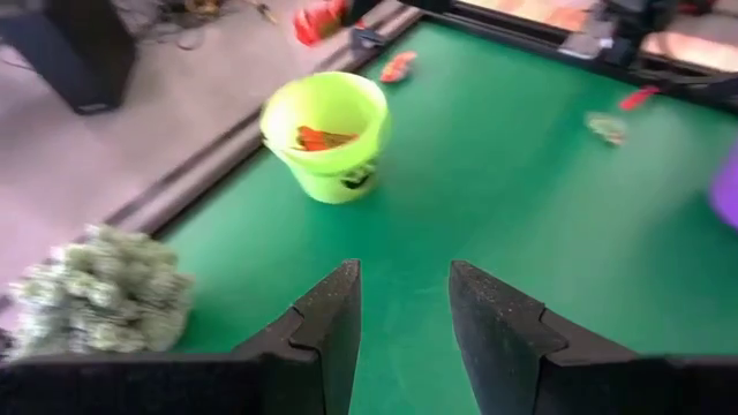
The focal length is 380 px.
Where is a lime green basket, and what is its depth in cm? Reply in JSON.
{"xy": [331, 102], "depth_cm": 51.2}
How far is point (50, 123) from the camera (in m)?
2.092
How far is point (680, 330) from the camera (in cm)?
37.6
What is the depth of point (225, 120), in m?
1.978
